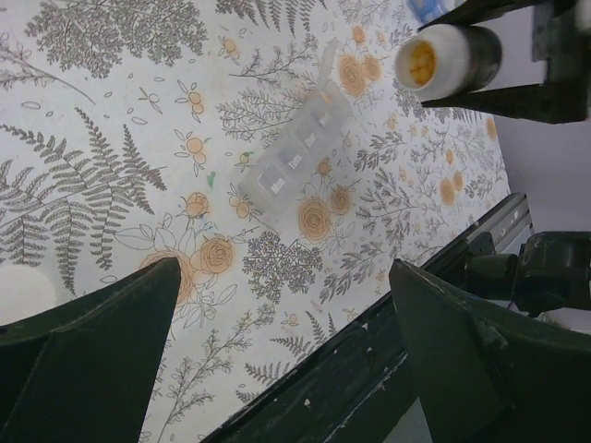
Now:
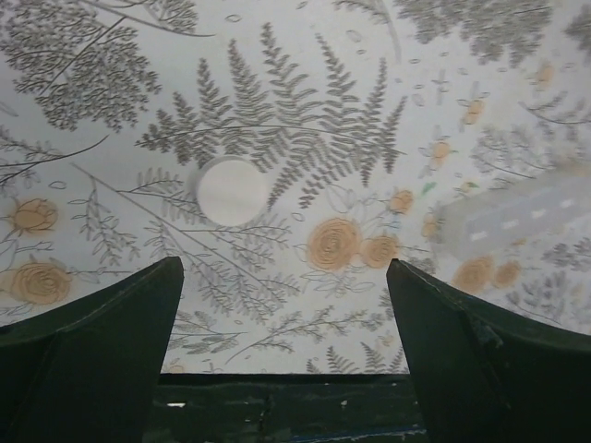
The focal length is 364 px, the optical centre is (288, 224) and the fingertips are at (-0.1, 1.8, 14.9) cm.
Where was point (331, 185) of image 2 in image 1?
[118, 232]
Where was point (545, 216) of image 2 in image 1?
[318, 138]
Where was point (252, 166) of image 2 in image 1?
[21, 266]
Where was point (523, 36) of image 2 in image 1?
[186, 30]
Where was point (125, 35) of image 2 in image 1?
out of view
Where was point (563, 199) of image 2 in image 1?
[320, 118]
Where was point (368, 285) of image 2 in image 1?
[232, 289]
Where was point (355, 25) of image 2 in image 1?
[26, 96]
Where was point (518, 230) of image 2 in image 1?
[307, 161]
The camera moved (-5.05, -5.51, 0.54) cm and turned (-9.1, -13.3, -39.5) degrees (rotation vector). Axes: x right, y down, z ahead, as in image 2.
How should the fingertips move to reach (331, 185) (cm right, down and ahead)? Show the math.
In image 1: (118, 232)
Lens distortion: small
Corrected for the turn = (118, 232) rotated by (9.1, 13.3, 39.5) degrees = (253, 101)
Disparity in y = 101 - 185 = -84 px
Pixels from centre = 101 - 224 = -123 px
Depth = (focal length * move down - pixels from centre * move ahead) / disparity = (364 * (-5.51) - (-123) * 0.54) / (-84) = (-2005.64 - (-66.42)) / (-84) = -1939.22 / (-84) = 23.1 cm
Right of the camera = (x - centre x) * depth / focal length = (331 - 288) * 23.1 / 364 = 2.7 cm
Down from the camera = (y - centre y) * depth / focal length = (185 - 224) * 23.1 / 364 = -2.5 cm
From the fingertips = (right, down, depth) - fingertips = (2.7, -2.5, 23.1) - (-0.1, 1.8, 14.9) = (2.8, -4.3, 8.2) cm
Is that point where the fingertips would close? no
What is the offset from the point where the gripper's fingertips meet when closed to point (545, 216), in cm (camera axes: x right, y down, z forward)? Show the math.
In image 1: (318, 138)
Lens distortion: small
Corrected for the turn = (318, 138) rotated by (9.1, 13.3, 39.5) degrees = (478, 145)
Disparity in y = 145 - 216 = -71 px
Pixels from centre = 145 - 224 = -79 px
Depth = (focal length * move down - pixels from centre * move ahead) / disparity = (364 * (-5.51) - (-79) * 0.54) / (-71) = (-2005.64 - (-42.66)) / (-71) = -1962.98 / (-71) = 27.6 cm
Right of the camera: about 19.8 cm
Down from the camera: about -0.7 cm
From the fingertips = (right, down, depth) - fingertips = (19.8, -0.7, 27.6) - (-0.1, 1.8, 14.9) = (19.9, -2.5, 12.7) cm
Is that point where the fingertips would close? no
